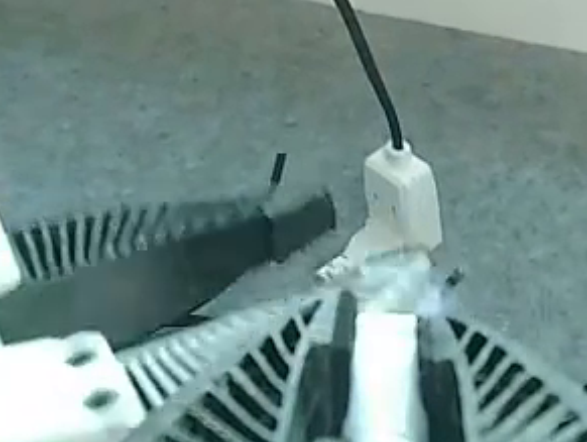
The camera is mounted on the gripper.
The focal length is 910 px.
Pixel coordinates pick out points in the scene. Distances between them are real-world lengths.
Straight-line distance, point 567,315 to point 559,134?
11.9cm
ok so point 53,67 and point 448,152, which one is further away from the camera in this shot
Point 53,67
Does point 228,229 appear closer to the camera than point 559,134 in this picture?
Yes
Which object lies further away from the lens, point 567,315 or point 259,105?
Point 259,105
Please tell me the depth of point 347,37 as seen from the camera.
54.4cm
